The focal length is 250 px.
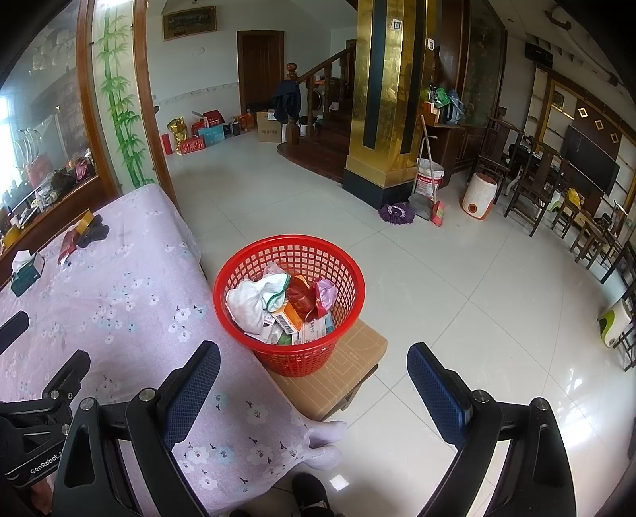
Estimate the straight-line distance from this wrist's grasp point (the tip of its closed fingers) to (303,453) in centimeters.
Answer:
18.4

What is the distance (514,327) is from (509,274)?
52.9 cm

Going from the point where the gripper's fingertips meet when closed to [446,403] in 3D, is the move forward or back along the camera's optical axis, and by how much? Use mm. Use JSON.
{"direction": "back", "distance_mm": 61}

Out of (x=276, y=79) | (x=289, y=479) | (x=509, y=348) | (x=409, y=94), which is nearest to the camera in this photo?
(x=289, y=479)

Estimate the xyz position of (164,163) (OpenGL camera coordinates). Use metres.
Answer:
(-0.650, 0.485, -0.840)

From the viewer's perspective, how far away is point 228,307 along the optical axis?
31.6 cm

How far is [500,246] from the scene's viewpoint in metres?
1.69

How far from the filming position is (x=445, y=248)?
162.7 cm

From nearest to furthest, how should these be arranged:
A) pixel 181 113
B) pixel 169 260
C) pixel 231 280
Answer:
pixel 231 280 < pixel 169 260 < pixel 181 113

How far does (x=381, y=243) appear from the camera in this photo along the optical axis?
162.9cm

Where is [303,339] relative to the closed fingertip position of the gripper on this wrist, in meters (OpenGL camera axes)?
(-0.017, -0.059, -0.222)

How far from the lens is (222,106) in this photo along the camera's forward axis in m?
3.45

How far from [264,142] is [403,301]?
3.12m

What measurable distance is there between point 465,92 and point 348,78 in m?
1.62

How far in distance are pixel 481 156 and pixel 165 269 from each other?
297.7cm

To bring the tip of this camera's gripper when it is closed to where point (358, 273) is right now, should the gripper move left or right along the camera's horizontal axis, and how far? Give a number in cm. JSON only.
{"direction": "right", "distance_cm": 6.4}

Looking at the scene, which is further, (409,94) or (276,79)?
(276,79)

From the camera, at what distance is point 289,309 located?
368 mm

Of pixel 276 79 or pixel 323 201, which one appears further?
pixel 276 79

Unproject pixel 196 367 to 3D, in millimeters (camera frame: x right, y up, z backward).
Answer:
(-47, -37, -85)

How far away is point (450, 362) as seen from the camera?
1.03 meters

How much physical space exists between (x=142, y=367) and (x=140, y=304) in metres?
0.12

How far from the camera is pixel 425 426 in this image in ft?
2.74

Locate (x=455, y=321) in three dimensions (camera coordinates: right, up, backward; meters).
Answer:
(0.802, -0.266, -1.192)

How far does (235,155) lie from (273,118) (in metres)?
0.77

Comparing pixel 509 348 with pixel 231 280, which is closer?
pixel 231 280

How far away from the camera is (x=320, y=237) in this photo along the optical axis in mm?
1665
